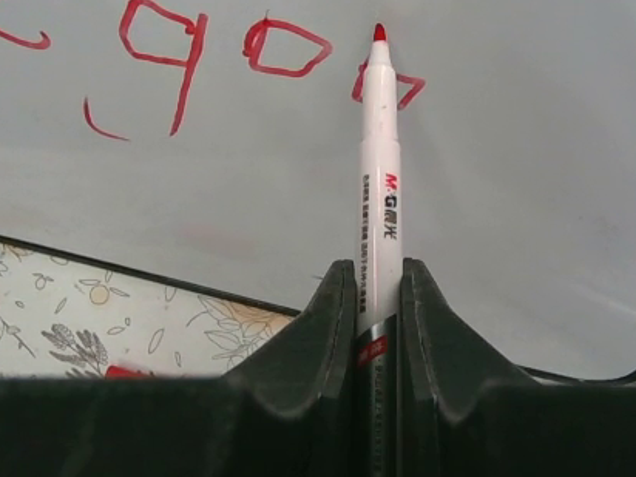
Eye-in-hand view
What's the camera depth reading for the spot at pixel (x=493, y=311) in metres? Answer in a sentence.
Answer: Its depth is about 0.258 meters.
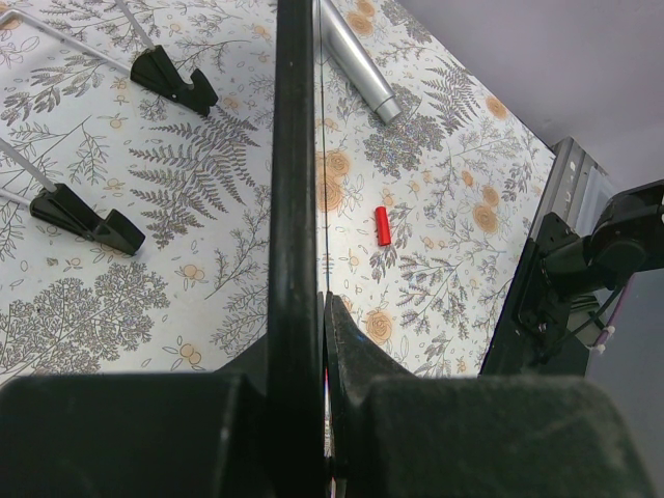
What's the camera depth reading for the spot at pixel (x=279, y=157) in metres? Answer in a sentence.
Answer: Its depth is about 0.068 meters.
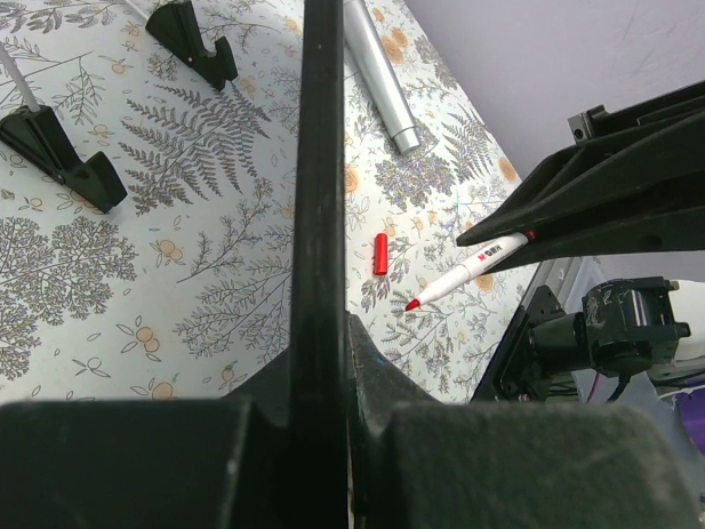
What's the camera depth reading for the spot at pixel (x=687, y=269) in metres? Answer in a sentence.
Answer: Its depth is about 0.682 meters.
